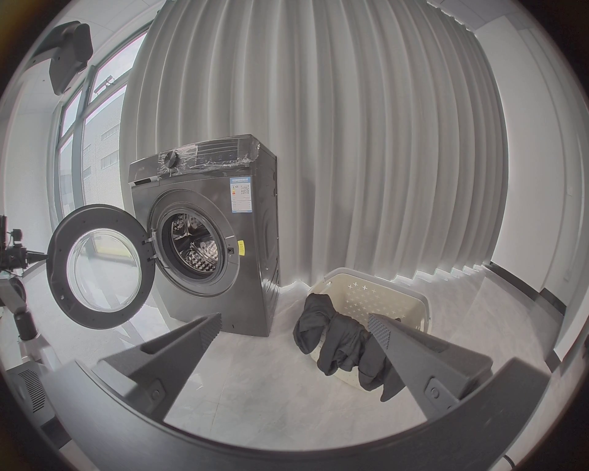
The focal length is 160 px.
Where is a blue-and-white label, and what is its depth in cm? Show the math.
Location: (240, 185)
Endpoints: (240, 177), (241, 212)
Span in the image = sqrt((241 - 240)^2 + (212 - 177)^2) = 35 px
Real span ≈ 10.8 cm
Depth = focal length * real span / span in the image = 160 * 10.8 / 35 = 49.4 cm
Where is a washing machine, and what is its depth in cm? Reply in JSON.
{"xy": [201, 236], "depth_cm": 85.2}
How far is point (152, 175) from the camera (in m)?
0.45
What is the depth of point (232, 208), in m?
0.48
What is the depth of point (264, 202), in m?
0.60
